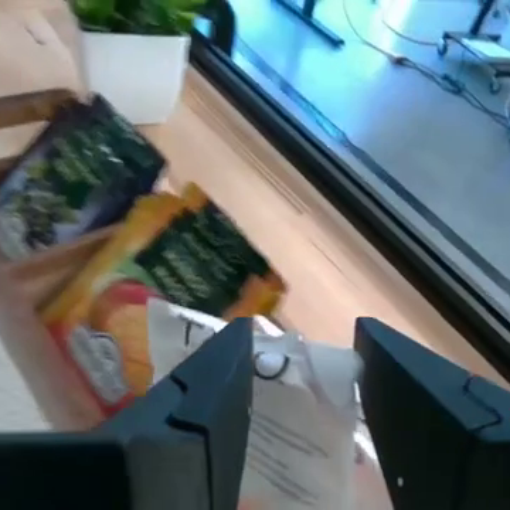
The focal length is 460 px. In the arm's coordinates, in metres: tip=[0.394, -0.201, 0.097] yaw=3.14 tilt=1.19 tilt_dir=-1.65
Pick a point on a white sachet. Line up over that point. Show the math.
White sachet: pixel (293, 411)
Spot straight below the gripper: (239, 498)
Offset right in the image ~ -0.004 m
Offset up in the image ~ -0.018 m (as if seen from straight overhead; perspective puts the point's pixel above the landing spot)
Image right, in the arm's axes = (cos(yaw), sin(yaw)) = (cos(3.14), sin(3.14)) = (-1.000, 0.002)
Image up, in the arm's axes = (-sin(yaw), cos(yaw)) = (-0.002, -1.000)
Move = offset right * image right + offset up * image up = -0.004 * (-1.000, 0.002) + (-0.018) * (-0.002, -1.000) = (0.004, 0.018) m
New position = tip + move = (0.394, -0.201) + (0.004, 0.018) = (0.398, -0.183) m
Length of the move = sqrt(0.004**2 + 0.018**2) = 0.018 m
Lined up to begin with (within 0.02 m)? 0.018 < 0.02, so yes
